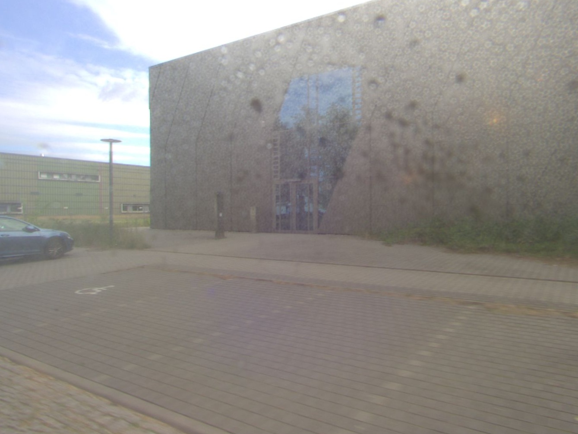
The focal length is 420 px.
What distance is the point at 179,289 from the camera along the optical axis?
27.7ft

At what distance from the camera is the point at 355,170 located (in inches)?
742

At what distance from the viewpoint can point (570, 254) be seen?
10.6 m

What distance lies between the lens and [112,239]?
56.5 feet

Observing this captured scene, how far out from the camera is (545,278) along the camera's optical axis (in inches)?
336

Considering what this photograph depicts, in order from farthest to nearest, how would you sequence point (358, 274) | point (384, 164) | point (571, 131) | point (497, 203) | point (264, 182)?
1. point (264, 182)
2. point (384, 164)
3. point (497, 203)
4. point (571, 131)
5. point (358, 274)

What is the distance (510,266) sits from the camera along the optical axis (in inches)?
395

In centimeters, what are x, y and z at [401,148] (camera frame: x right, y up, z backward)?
(472, 276, -1762)

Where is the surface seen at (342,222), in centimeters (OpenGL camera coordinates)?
(247, -23, -1927)

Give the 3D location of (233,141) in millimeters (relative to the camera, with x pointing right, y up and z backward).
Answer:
(-2997, 3976, -23159)

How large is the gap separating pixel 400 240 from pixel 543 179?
539 cm

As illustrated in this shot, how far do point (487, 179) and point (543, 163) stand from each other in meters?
1.87

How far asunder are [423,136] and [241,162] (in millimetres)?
9865

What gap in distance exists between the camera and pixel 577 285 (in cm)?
770

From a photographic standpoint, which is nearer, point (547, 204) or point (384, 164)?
point (547, 204)

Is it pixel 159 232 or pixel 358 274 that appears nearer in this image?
pixel 358 274

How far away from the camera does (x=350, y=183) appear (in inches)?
747

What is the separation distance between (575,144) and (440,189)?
186 inches

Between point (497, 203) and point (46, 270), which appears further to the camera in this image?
point (497, 203)

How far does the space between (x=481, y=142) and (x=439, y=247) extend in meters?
4.78

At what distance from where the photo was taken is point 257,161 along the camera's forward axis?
22177mm

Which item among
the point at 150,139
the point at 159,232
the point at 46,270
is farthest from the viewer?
the point at 150,139

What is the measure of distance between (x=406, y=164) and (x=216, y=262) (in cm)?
953
